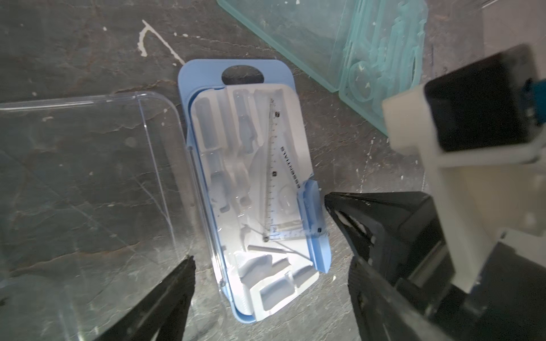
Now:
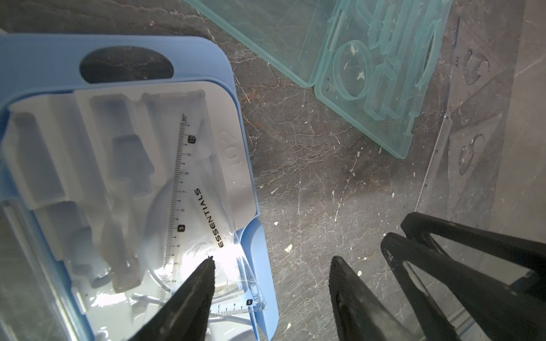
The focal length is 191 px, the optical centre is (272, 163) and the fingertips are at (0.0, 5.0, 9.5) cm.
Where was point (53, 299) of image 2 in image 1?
[204, 217]
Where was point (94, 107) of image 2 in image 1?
[234, 96]
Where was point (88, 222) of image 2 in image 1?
[225, 165]
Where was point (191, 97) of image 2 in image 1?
[276, 93]
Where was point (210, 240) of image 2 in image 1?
[290, 183]
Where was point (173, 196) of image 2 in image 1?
[268, 152]
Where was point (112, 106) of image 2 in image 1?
[238, 98]
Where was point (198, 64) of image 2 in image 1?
[276, 75]
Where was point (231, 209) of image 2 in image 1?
[299, 166]
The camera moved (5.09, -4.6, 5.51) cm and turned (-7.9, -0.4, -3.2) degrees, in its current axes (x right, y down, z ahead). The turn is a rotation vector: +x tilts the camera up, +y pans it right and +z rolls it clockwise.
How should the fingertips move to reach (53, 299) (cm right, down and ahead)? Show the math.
Same point in image 1: (204, 217)
Lens distortion: small
With the camera's turn undone = (204, 217) rotated by (7.9, 0.4, 3.2) degrees = (205, 186)
Shift in x = 205 - 53 = 152 px
Pixels from centre = 205 - 272 = -67 px
Depth = (focal length * move right - pixels from centre * move ahead) / shift = (191 * 5.09 - (-67) * 5.51) / 152 = (972.19 - (-369.17)) / 152 = 1341.36 / 152 = 8.8 cm
Right of the camera ≈ -10.1 cm
Down from the camera ≈ 5.9 cm
From the fingertips = (right, down, depth) - fingertips = (-10.1, 5.9, 8.8) - (0.0, 5.0, 9.5) = (-10.1, 0.9, -0.7) cm
Between the fingers? no
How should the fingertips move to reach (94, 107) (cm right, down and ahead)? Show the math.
Same point in image 1: (234, 96)
Lens distortion: small
With the camera's turn undone = (234, 96) rotated by (7.9, 0.4, 3.2) degrees = (238, 63)
Shift in x = 238 - 94 = 144 px
Pixels from centre = 238 - 272 = -34 px
Depth = (focal length * move right - pixels from centre * move ahead) / shift = (191 * 5.09 - (-34) * 5.51) / 144 = (972.19 - (-187.34)) / 144 = 1159.53 / 144 = 8.1 cm
Right of the camera ≈ -7.5 cm
Down from the camera ≈ -2.2 cm
From the fingertips = (right, down, depth) - fingertips = (-7.5, -2.2, 8.1) - (0.0, 5.0, 9.5) = (-7.5, -7.2, -1.4) cm
Between the fingers? no
